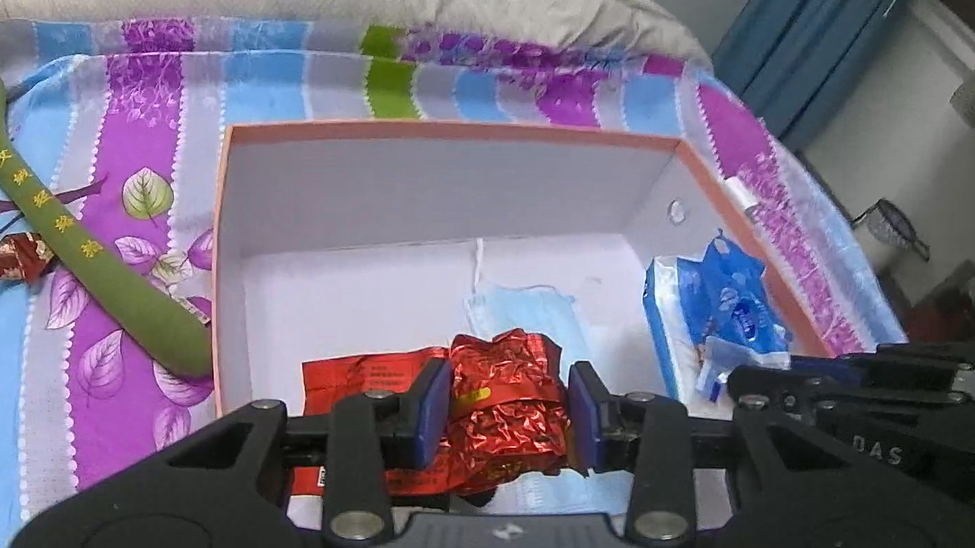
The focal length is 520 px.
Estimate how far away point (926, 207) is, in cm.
161.6
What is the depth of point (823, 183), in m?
2.083
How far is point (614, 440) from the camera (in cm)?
9.6
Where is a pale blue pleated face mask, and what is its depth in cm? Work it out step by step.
Pixel: (494, 309)
Opposite edges: (476, 291), (590, 350)
Span in pixels = √((590 - 476)² + (350 - 291)²) = 128 px
Real span ≈ 9.8 cm
Distance from the camera = focal length × real span / span in pixels = 520 × 9.8 / 128 = 39.8 cm
